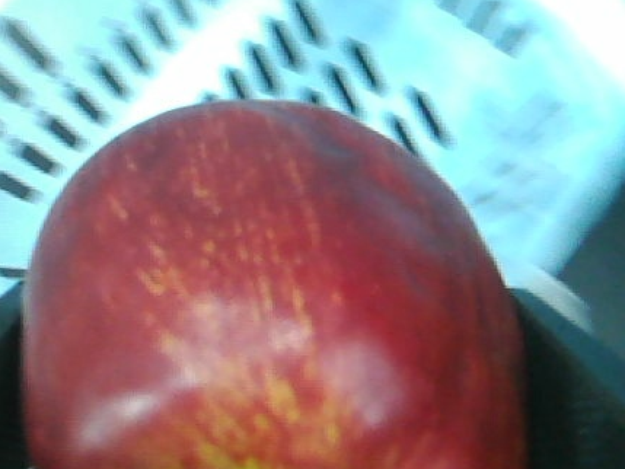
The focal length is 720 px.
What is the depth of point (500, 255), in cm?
23.4
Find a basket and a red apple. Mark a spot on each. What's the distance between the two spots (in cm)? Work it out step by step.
Basket: at (38, 13), depth ≈ 26.6 cm
Red apple: at (271, 329), depth ≈ 8.1 cm
Gap across the image ≈ 11.2 cm
Depth gap = 26.6 − 8.1 = 18.5 cm
Total distance = √(gap across the image² + depth gap²) = √(11.2² + 18.5²) = 21.6 cm
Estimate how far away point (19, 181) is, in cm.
33.4
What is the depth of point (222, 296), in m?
0.083
